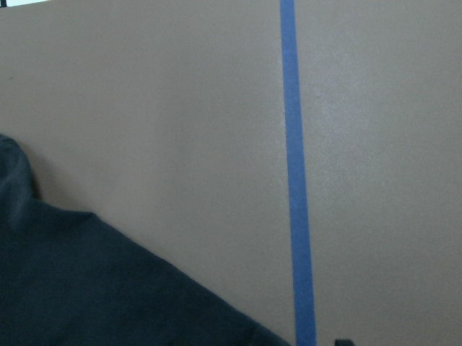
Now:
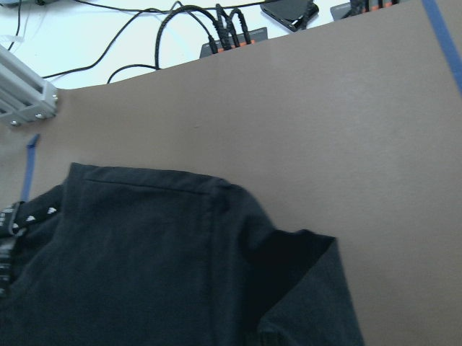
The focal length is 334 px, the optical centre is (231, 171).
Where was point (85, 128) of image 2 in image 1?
out of view
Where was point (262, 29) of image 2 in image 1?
out of view
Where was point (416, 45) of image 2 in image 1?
[258, 15]
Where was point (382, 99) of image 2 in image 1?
[206, 70]
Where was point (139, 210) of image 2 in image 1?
out of view
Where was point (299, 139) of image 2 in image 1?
[110, 105]
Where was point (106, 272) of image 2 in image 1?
out of view
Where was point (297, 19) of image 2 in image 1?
out of view
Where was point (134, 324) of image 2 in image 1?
out of view
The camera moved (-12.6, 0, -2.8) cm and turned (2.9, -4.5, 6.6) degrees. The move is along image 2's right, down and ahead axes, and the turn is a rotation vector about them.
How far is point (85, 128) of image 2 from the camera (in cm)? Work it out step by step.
In image 1: out of view, so can't triangulate
Depth by eye: about 34.2 cm
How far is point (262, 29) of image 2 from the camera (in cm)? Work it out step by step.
In image 1: out of view, so can't triangulate
Depth by eye: about 44.9 cm
